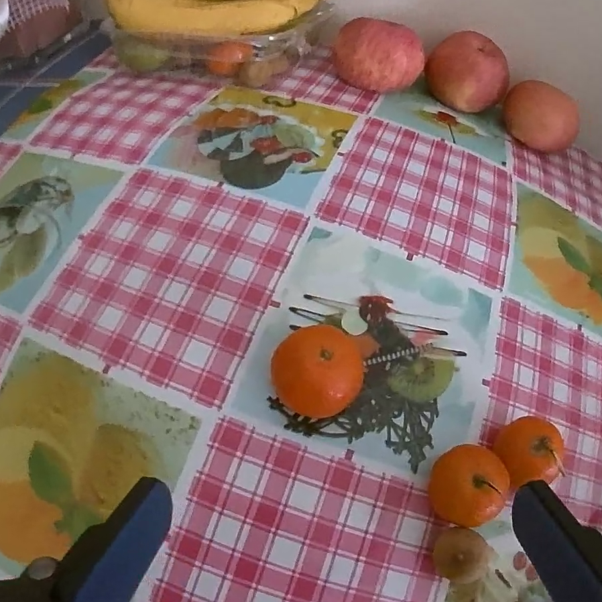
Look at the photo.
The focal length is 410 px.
### What distance separates the small brown kiwi-like fruit located at (463, 558) from the camera?
Around 6.1 inches.

### Jaw opening for the green fruit located at (422, 379)?
Just about 1.1 inches.

### Can you tell me whether the green fruit located at (422, 379) or the orange located at (470, 482) is closer to the camera?
The closer one is the orange.

